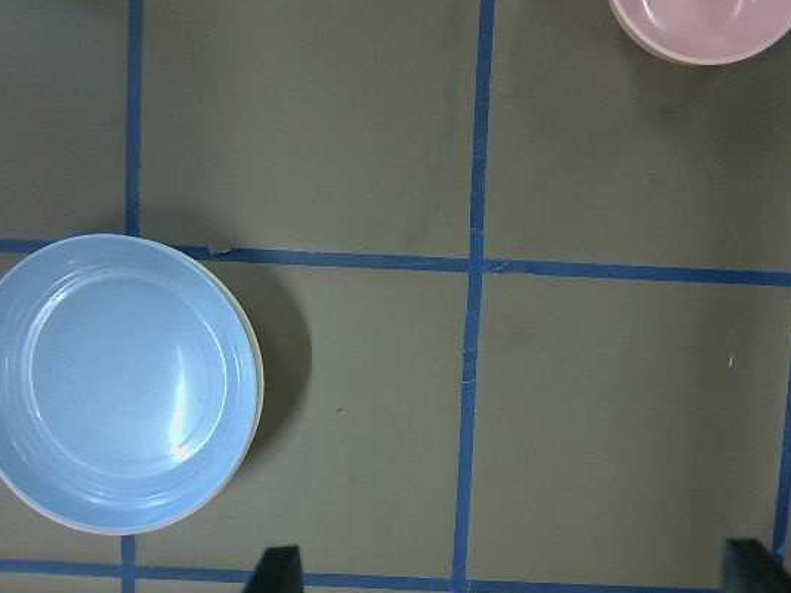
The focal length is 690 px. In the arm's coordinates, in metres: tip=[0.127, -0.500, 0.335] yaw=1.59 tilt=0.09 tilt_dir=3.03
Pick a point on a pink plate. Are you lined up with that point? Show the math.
Pink plate: at (692, 8)
Where the gripper would land: (470, 379)
Offset right in the picture ≈ 0.159 m
Offset up in the picture ≈ 0.258 m
Picture right, in the arm's axes = (cos(yaw), sin(yaw)) = (cos(1.59), sin(1.59)) = (-0.019, 1.000)
Picture up, in the arm's axes = (-sin(yaw), cos(yaw)) = (-1.000, -0.019)
Move = offset right × picture right + offset up × picture up = 0.159 × (-0.019, 1.000) + 0.258 × (-1.000, -0.019) = (-0.261, 0.154) m
Goal = tip + move = (0.127, -0.500) + (-0.261, 0.154) = (-0.134, -0.346) m
Distance to move = √((-0.261)² + 0.154²) = 0.303 m
Lined up (within 0.02 m)? 0.303 ≥ 0.02, so no
